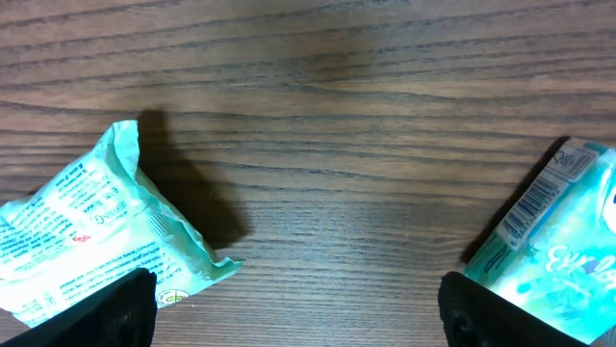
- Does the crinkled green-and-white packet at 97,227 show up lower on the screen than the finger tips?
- No.
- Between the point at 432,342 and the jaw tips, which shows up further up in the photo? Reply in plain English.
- The jaw tips are further up in the photo.
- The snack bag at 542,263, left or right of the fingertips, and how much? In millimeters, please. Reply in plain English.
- The left/right gap between the gripper fingers and the snack bag at 542,263 measures 92mm right.
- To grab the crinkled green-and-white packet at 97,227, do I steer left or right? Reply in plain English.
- To grasp the crinkled green-and-white packet at 97,227, the jaws have to slide left.
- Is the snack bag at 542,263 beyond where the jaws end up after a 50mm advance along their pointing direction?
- No.
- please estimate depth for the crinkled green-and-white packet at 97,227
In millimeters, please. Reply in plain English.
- The distance between the lens and the crinkled green-and-white packet at 97,227 is 122mm.
